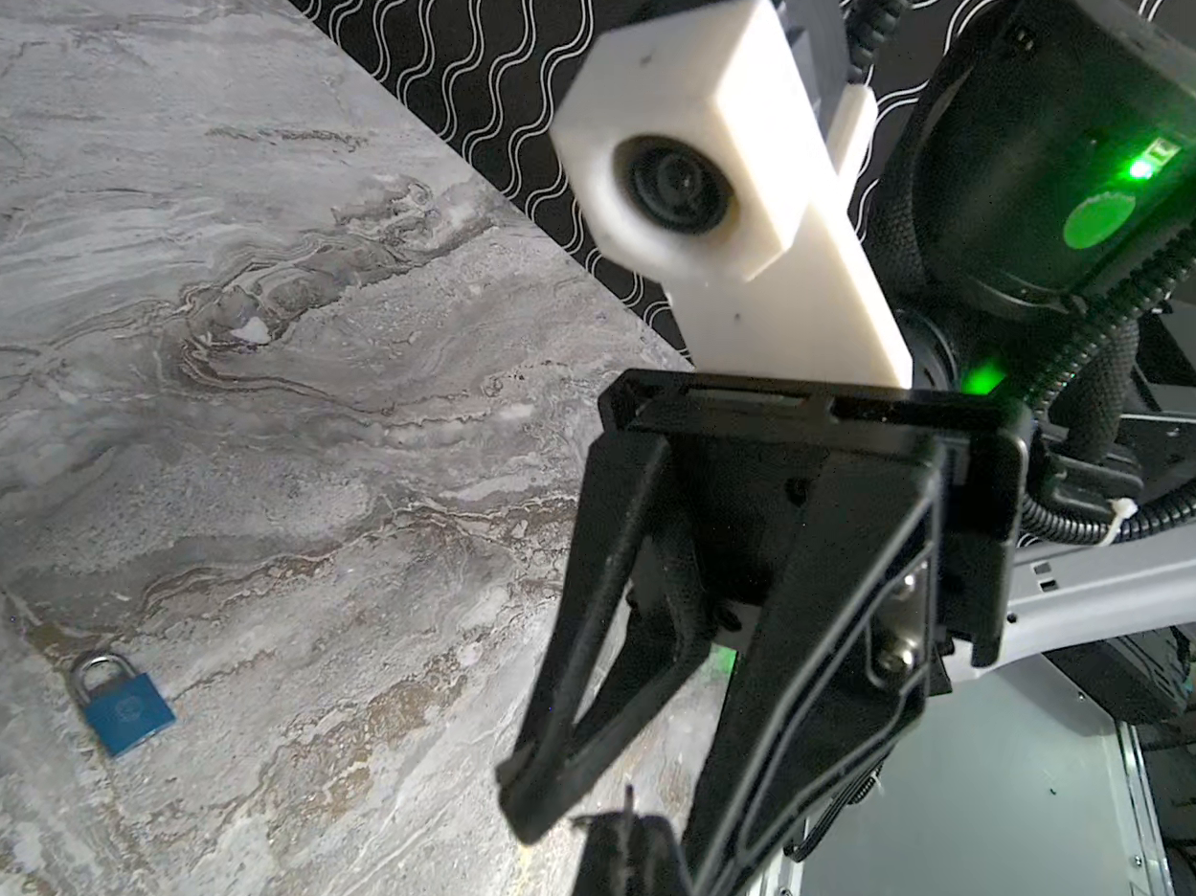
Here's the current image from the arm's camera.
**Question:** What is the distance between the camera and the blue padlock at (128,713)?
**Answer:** Approximately 276 millimeters.

